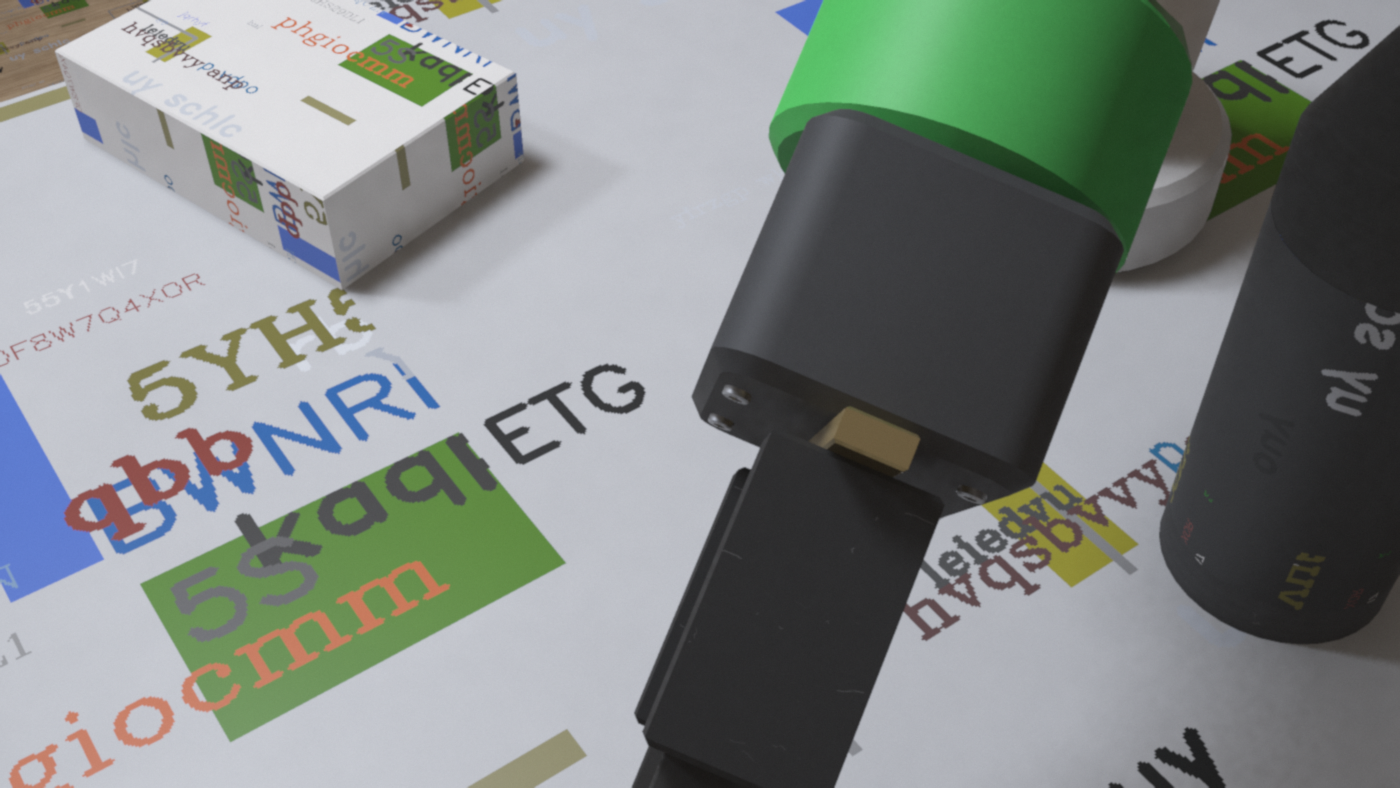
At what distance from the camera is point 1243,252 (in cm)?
54.6

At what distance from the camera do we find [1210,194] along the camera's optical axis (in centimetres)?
53.6

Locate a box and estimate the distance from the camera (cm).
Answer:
(298, 120), 52.9 cm

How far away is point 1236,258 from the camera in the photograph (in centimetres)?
54.4

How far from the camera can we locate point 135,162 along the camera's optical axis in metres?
0.570

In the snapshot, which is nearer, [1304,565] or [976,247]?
[976,247]

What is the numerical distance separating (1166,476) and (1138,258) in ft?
0.307

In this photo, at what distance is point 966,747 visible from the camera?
0.404m

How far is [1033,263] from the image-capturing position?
0.802ft

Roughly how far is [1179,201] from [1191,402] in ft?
0.238

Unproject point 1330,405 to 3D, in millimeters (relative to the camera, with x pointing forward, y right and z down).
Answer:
(367, 151, 3)

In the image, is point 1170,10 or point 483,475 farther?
point 483,475

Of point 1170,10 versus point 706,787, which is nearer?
point 706,787

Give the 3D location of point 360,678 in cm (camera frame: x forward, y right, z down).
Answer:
(41.7, -9.2, 7.7)

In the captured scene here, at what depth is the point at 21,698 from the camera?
1.351 ft

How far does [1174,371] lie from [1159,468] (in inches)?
1.76

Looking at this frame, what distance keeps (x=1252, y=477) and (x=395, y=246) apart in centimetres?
29.6

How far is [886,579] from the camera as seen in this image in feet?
0.773
